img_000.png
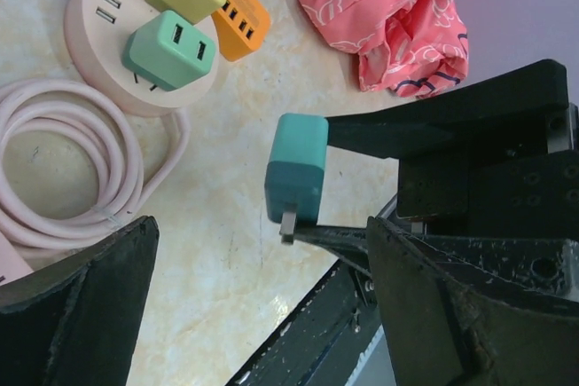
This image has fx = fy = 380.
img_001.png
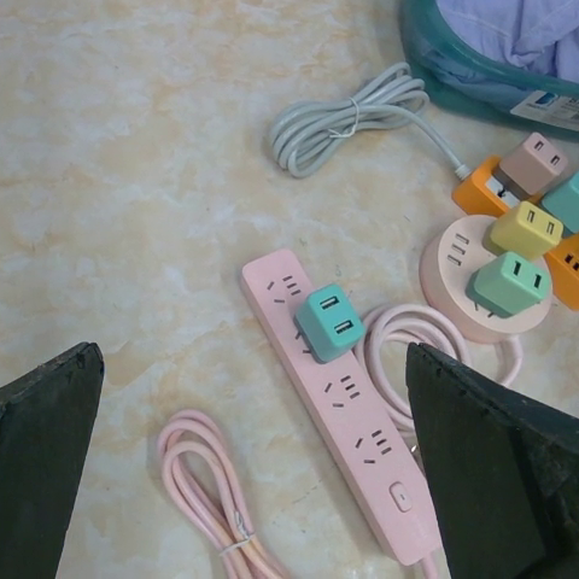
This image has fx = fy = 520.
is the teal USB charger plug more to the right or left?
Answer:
right
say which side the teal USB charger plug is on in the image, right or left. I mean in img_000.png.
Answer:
left
